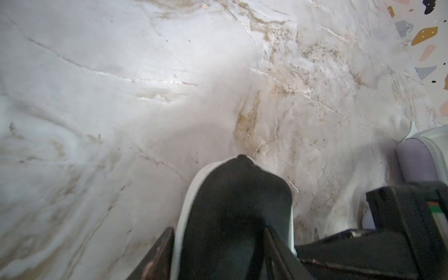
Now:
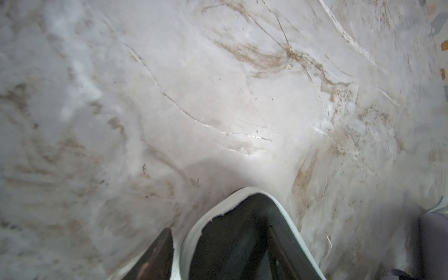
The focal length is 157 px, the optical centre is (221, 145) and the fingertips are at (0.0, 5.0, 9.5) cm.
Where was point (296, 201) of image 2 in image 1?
[243, 147]
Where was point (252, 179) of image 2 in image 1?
[177, 129]
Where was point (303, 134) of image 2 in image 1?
[237, 76]
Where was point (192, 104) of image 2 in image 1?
[76, 49]
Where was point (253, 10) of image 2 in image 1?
out of view
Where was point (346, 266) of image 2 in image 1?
[320, 210]
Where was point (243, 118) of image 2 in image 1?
[153, 62]
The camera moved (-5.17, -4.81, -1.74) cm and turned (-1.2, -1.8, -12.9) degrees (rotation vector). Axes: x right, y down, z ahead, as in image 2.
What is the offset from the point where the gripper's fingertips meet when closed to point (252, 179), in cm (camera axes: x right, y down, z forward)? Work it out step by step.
Match in image 1: (177, 129)
Lens distortion: small
Without the rotation = (177, 129) rotated by (1.2, 1.8, 12.9) degrees = (187, 117)
Disparity in x = 187 − 252 = -65 px
Pixels from centre = 187 − 221 = -34 px
Depth = (focal length × move right − pixels from centre × move ahead) ÷ disparity = (157 × (-5.17) − (-34) × (-1.74)) ÷ (-65) = (-811.69 − 59.16) ÷ (-65) = -870.85 ÷ (-65) = 13.4 cm
Right of the camera ≈ 2.7 cm
Down from the camera ≈ 2.7 cm
Offset = (right, down, depth) − fingertips = (2.7, 2.7, 13.4) − (0.0, 5.0, 9.5) = (2.7, -2.3, 3.9) cm
Is that point where the fingertips would close? no
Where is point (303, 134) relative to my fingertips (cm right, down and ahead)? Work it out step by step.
Match in image 1: (237, 76)
Lens distortion: small
Without the rotation = (237, 76) rotated by (1.2, 1.8, 12.9) degrees = (258, 78)
Disparity in y = 78 − 134 = -56 px
Pixels from centre = 78 − 145 = -67 px
Depth = (focal length × move down − pixels from centre × move ahead) ÷ disparity = (157 × (-4.81) − (-67) × (-1.74)) ÷ (-56) = (-755.17 − 116.58) ÷ (-56) = -871.75 ÷ (-56) = 15.6 cm
Right of the camera = (x − centre x) × depth ÷ focal length = (303 − 221) × 15.6 ÷ 157 = 8.1 cm
Down from the camera = (y − centre y) × depth ÷ focal length = (134 − 145) × 15.6 ÷ 157 = -1.1 cm
Offset = (right, down, depth) − fingertips = (8.1, -1.1, 15.6) − (0.0, 5.0, 9.5) = (8.1, -6.1, 6.1) cm
Is that point where the fingertips would close? no
